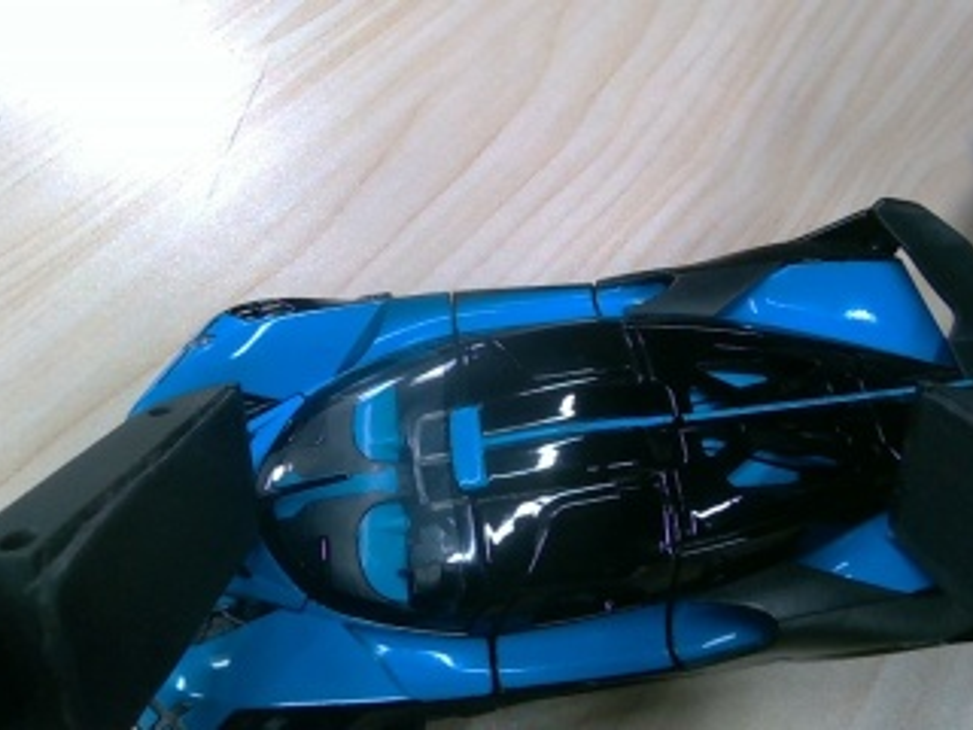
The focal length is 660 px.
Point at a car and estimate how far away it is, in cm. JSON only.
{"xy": [576, 466], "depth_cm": 8.7}
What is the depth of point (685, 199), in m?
0.152
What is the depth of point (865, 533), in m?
0.092
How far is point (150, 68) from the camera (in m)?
0.167
